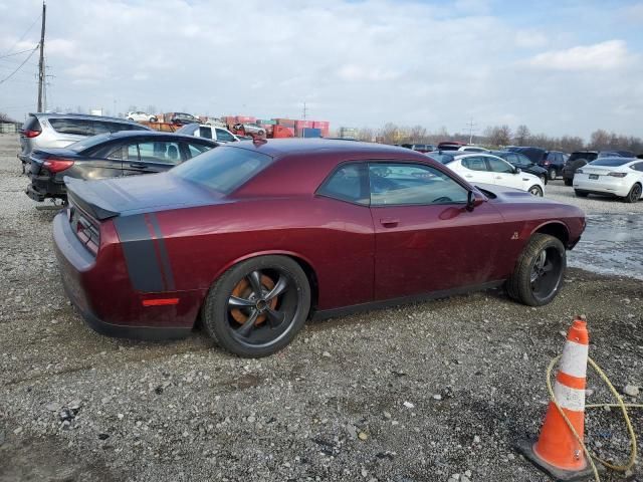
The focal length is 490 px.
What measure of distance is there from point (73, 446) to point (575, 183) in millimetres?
16864

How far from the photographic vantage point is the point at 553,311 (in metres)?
4.74

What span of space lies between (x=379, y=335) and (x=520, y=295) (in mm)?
1656

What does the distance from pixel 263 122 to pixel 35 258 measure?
72.0m

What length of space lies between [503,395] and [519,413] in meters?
0.20

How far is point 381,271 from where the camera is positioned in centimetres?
373

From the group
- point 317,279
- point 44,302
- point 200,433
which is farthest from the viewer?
point 44,302

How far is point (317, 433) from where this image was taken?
266cm

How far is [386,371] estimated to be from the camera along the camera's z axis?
3.38 metres

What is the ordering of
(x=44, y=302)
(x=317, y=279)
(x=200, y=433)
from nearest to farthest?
(x=200, y=433)
(x=317, y=279)
(x=44, y=302)

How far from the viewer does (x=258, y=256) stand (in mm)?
3205

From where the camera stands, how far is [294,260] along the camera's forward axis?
3.40m

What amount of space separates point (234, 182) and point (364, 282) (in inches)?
47.5

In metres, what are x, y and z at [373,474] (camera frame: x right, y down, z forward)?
(0.25, 1.13, 2.37)

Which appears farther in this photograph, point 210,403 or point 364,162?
point 364,162

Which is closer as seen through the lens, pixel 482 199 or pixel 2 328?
pixel 2 328

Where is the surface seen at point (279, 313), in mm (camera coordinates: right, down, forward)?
(-293, 512, 3447)

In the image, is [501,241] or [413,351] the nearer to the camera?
[413,351]

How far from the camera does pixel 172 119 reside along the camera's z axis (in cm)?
3678

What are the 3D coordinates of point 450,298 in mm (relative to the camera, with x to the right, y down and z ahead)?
(1279, 572, 4859)

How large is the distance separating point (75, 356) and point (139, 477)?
4.33 feet

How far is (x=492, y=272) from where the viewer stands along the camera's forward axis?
447 cm

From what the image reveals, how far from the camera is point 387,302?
390 cm
